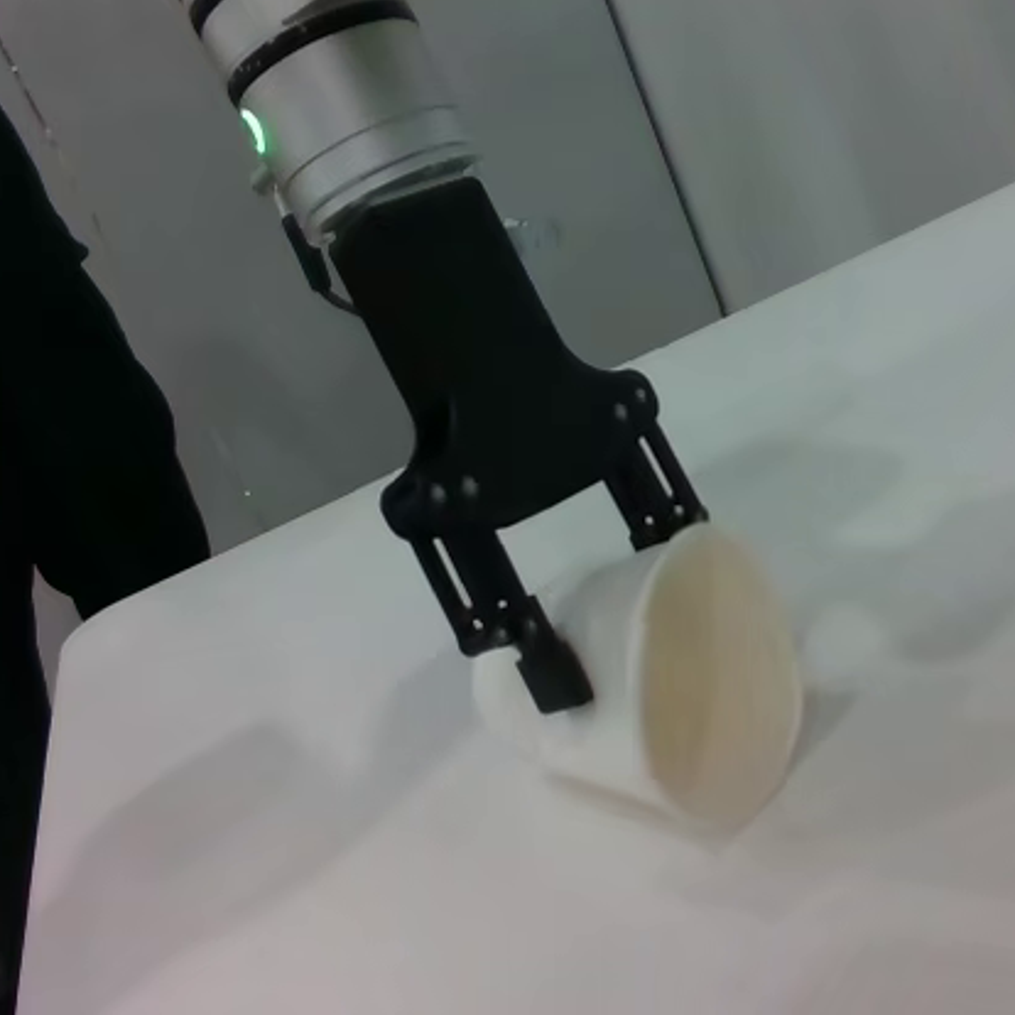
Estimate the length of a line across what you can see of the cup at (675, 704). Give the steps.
Actual size ≈ 8.1 cm
Edges: (575, 585), (762, 809)
Size in pixels = √((762 − 575)² + (809 − 585)²) = 292 px
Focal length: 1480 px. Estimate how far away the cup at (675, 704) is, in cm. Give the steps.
Depth = focal length × actual size ÷ size in pixels = 1480 × 8.1 ÷ 292 = 41.1 cm
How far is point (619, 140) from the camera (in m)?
2.093
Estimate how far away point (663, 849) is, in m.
0.407
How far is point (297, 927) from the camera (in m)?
0.433
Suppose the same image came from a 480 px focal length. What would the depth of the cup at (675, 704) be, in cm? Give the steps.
Depth = focal length × actual size ÷ size in pixels = 480 × 8.1 ÷ 292 = 13.3 cm
